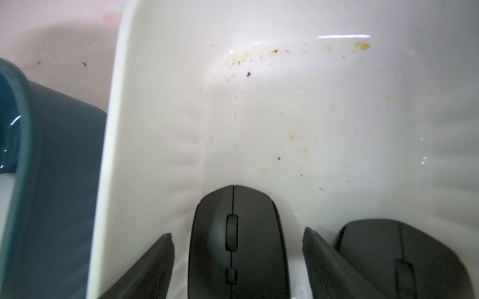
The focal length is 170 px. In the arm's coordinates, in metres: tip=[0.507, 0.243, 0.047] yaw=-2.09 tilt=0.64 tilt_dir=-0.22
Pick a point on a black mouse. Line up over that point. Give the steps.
Black mouse: pixel (235, 259)
Going straight down, the gripper lands at: (237, 241)
Error right in the picture ≈ -0.001 m
Error up in the picture ≈ -0.006 m
Picture right, in the arm's axes = (cos(yaw), sin(yaw)) = (cos(-2.09), sin(-2.09)) = (-0.496, -0.868)
Picture up, in the arm's axes = (-sin(yaw), cos(yaw)) = (0.868, -0.496)
Move = error right × picture right + error up × picture up = -0.001 × (-0.496, -0.868) + (-0.006) × (0.868, -0.496) = (-0.005, 0.004) m
Target = tip + move = (0.507, 0.243) + (-0.005, 0.004) = (0.502, 0.247) m
Length of the move = √((-0.005)² + 0.004²) = 0.006 m
Lined up already (within 0.02 m)? 0.006 < 0.02, so yes
